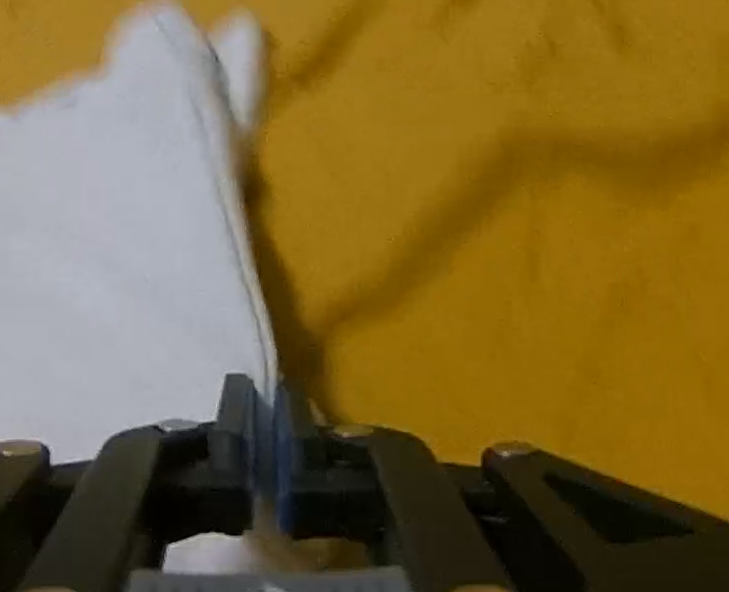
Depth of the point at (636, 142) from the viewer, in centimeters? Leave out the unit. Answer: 21.3
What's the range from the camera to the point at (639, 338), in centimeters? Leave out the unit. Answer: 18.3
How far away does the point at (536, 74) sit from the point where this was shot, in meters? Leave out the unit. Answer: 0.248
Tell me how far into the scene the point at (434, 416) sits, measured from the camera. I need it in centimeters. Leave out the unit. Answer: 19.5
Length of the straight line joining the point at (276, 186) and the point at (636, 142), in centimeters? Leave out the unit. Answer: 12.6
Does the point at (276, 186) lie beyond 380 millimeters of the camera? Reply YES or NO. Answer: NO
